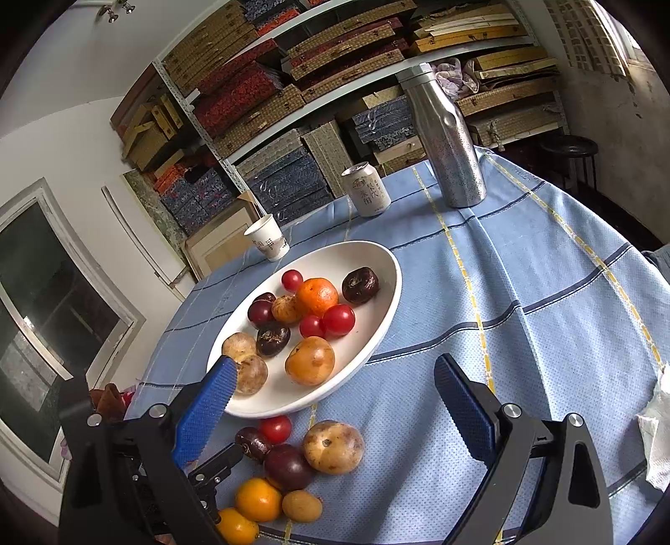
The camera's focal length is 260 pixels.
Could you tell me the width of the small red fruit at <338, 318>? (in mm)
30 millimeters

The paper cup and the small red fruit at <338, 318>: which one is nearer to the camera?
The small red fruit

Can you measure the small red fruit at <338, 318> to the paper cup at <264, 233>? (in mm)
324 millimeters

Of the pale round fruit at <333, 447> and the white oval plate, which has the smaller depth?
The pale round fruit

